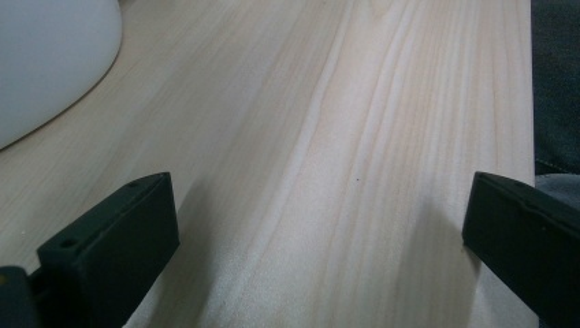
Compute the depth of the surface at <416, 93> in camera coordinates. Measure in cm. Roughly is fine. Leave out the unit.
12
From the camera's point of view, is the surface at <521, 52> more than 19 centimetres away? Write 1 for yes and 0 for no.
0
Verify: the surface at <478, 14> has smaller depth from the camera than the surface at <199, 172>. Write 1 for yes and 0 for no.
0
